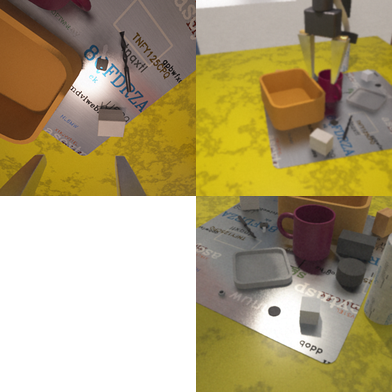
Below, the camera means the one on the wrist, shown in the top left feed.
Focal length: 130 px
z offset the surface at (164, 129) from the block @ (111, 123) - 2.2 inches.
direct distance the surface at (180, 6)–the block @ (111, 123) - 8.0 inches.
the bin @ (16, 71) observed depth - 8.6 inches.
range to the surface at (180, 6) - 7.0 inches.
